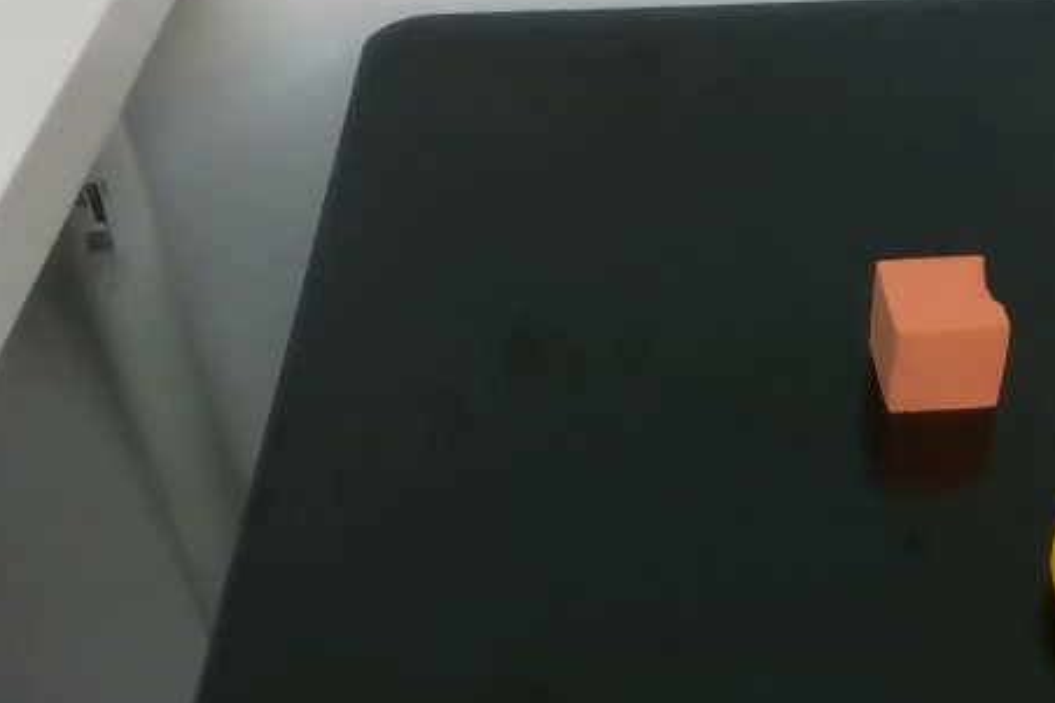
Prompt: With sorted(objs, key=lambda o: -o.x), would the orange cube @ (x=937, y=330) appear after or before a detection at the image's centre column?
Response: before

Prompt: Which half of the photo could be discarded by mistake without losing the orange cube @ (x=937, y=330), left or right?
Response: left

